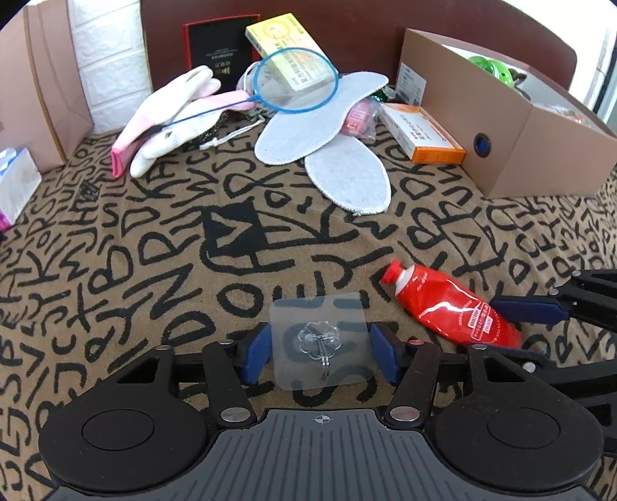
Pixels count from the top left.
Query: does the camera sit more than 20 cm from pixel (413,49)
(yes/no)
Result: Yes.
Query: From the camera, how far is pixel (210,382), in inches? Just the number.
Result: 2.9
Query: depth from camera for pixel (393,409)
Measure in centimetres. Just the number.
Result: 6.3
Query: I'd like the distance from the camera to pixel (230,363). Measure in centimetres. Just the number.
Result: 8.6
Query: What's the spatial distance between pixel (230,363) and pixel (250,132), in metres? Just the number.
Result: 0.272
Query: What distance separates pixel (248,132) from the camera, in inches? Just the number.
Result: 11.3
